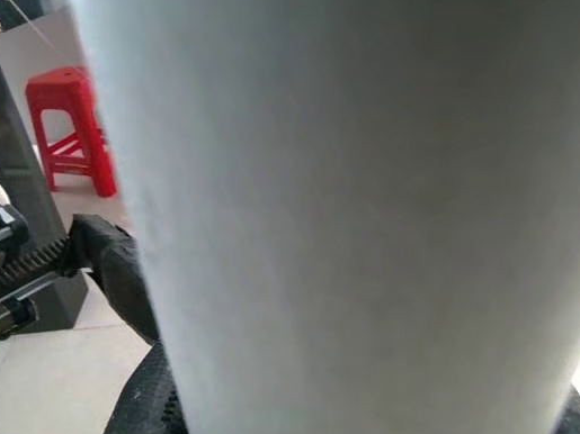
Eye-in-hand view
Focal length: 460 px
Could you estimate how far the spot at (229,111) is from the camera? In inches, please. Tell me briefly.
The estimated depth of the spot at (229,111) from the camera is 1.6 inches.
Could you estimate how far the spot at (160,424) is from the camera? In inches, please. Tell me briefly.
The estimated depth of the spot at (160,424) from the camera is 2.4 inches.
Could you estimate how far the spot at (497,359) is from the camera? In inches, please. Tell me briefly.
The estimated depth of the spot at (497,359) from the camera is 2.0 inches.
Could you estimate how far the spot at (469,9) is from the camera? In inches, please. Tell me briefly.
The estimated depth of the spot at (469,9) from the camera is 1.4 inches.
